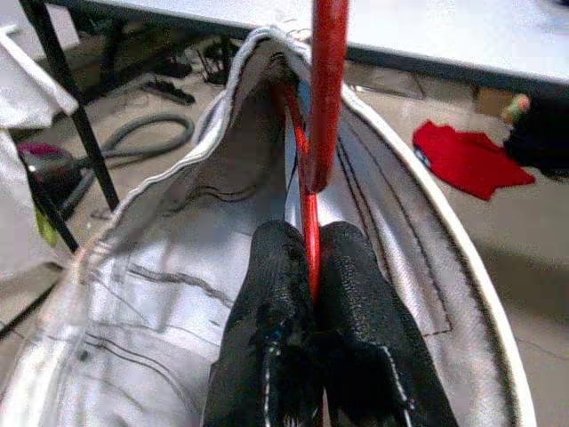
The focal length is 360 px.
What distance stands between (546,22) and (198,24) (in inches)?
15.04

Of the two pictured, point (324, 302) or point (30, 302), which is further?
point (30, 302)

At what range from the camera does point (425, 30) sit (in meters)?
0.368

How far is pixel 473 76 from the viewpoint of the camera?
0.319 metres

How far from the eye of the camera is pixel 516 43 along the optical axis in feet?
1.133

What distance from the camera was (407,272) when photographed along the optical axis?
0.318 feet

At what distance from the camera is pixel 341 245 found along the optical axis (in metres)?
0.075

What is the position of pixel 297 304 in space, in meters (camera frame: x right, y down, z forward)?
(0.002, 0.016, 0.062)

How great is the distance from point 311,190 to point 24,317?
1.021m

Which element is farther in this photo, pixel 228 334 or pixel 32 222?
pixel 32 222

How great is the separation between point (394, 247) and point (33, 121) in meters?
0.679

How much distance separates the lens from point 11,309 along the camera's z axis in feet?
2.798

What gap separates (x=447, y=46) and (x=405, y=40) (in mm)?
39

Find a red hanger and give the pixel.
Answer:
(319,124)

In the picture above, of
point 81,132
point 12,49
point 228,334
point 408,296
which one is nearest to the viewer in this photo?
point 228,334

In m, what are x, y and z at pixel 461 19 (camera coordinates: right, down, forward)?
(0.195, -0.213, 0.397)

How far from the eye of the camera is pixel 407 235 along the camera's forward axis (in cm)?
9.7

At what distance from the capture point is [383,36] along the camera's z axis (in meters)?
0.351
